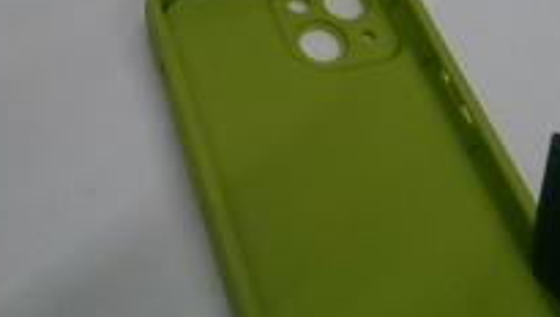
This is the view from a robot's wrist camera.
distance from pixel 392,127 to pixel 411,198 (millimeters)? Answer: The straight-line distance between pixel 392,127 and pixel 411,198 is 20 millimeters.
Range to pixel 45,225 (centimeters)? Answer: The depth of pixel 45,225 is 13.4 centimeters.
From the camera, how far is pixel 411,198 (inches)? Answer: In camera coordinates, pixel 411,198 has a depth of 6.1 inches.
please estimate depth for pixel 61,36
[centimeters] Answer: Pixel 61,36 has a depth from the camera of 15.7 centimeters.
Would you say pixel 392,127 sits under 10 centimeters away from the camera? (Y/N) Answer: N
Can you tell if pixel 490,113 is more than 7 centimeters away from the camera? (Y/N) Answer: Y
